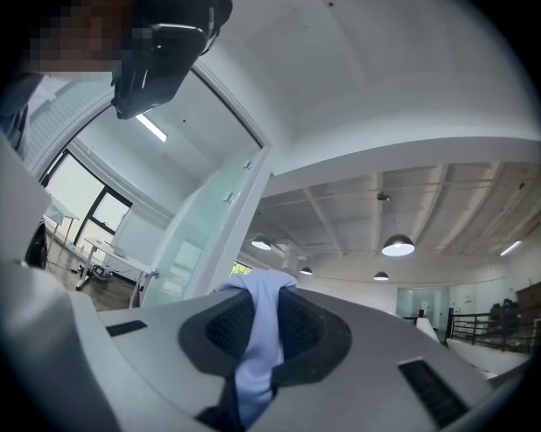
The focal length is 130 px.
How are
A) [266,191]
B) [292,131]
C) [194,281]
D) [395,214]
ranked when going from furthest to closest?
[395,214], [292,131], [266,191], [194,281]

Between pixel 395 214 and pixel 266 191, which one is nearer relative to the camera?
pixel 266 191

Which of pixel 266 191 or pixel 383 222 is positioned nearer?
pixel 266 191

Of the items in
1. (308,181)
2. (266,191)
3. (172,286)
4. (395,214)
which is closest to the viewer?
(172,286)

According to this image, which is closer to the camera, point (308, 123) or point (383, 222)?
point (308, 123)

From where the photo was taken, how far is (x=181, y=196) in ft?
10.387

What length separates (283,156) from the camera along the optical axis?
127.3 centimetres

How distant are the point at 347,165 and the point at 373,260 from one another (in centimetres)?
560.9

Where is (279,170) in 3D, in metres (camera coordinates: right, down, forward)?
(0.079, -0.393, 1.117)

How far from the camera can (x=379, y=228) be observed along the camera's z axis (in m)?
3.272

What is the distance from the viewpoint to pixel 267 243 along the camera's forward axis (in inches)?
126.29

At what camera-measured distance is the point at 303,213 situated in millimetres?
3801

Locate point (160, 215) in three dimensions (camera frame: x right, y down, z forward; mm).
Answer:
(-2746, -35, 2758)

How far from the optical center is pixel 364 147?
0.689 meters

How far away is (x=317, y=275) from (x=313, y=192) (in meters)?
4.235

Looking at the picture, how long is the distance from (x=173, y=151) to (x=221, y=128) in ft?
5.609

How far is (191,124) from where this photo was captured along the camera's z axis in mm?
2125

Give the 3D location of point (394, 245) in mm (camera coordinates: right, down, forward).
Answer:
(1753, 398, 1427)

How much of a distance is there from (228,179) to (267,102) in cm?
97.2

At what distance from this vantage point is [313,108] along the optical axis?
162.4cm

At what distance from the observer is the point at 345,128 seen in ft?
3.210

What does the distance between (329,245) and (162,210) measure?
559.8cm

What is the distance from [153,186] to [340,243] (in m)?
6.238
